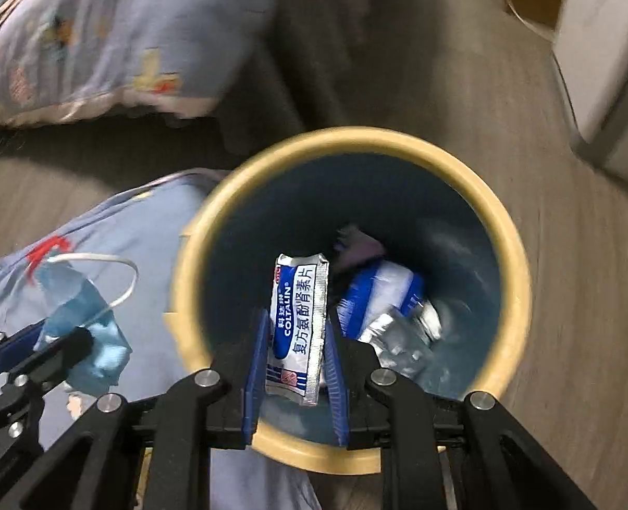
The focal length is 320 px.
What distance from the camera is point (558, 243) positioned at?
17.63 inches

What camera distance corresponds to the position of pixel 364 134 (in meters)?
0.255

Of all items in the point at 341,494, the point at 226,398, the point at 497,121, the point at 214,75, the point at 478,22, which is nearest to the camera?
the point at 226,398

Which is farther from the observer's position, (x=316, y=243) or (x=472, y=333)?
(x=316, y=243)

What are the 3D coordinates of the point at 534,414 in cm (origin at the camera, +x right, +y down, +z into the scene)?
(34.2, 24.7, 36.0)

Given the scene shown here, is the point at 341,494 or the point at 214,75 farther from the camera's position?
the point at 341,494

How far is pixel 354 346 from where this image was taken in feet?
0.323

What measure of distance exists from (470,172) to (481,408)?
0.677ft

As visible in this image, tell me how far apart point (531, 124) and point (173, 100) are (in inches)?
27.54

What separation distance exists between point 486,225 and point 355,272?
0.192 m

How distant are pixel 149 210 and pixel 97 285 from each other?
0.099 meters

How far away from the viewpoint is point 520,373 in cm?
39.0

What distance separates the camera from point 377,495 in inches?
14.19

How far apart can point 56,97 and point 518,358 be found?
848mm

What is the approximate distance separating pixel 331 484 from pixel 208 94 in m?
0.499

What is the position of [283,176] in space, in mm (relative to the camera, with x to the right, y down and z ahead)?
(-26, -68, 272)

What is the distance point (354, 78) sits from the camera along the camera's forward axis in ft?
2.159

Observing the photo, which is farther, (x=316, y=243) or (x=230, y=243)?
(x=316, y=243)

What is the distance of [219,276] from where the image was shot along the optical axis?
26.2cm

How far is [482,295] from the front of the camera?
0.239 metres

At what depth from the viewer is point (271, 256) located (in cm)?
33.5

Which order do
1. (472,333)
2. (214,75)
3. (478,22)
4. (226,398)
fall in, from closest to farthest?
(226,398) → (214,75) → (472,333) → (478,22)

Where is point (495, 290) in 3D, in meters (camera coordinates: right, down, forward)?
(0.137, 0.028, 0.212)
